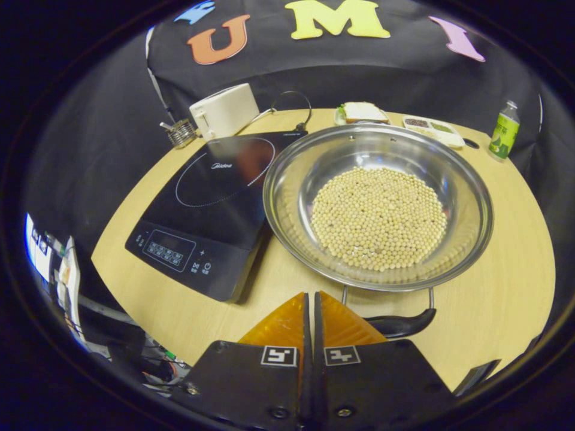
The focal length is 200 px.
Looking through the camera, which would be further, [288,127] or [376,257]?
[288,127]

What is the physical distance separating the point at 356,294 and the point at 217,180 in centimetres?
28.1

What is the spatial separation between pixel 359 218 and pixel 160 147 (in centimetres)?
90.4

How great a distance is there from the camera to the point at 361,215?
24.2 centimetres

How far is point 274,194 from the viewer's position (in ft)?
0.78

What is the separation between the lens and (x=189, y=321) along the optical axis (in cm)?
20.7

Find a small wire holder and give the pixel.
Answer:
[181, 133]

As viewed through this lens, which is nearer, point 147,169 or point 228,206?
point 228,206

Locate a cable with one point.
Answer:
(309, 112)

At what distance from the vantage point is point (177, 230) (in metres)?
0.25

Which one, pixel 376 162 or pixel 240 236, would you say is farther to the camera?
pixel 376 162

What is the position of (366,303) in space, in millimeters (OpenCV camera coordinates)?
(86, 112, 182)

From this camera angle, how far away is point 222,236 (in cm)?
22.6

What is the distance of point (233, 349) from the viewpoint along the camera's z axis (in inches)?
2.49

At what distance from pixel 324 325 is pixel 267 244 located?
7.07 inches

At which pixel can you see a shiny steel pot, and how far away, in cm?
(295,197), 26.0 cm

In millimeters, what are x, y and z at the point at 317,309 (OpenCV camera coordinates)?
(18, 70, 112)

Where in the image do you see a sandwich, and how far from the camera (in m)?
(361, 112), 0.416 m

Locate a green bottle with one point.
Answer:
[502, 131]

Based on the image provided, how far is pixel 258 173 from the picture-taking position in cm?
29.2

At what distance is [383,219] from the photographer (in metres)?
0.23

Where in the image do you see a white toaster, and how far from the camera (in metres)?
[223, 111], 0.450 metres

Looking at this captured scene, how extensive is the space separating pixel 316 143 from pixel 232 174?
0.481 ft
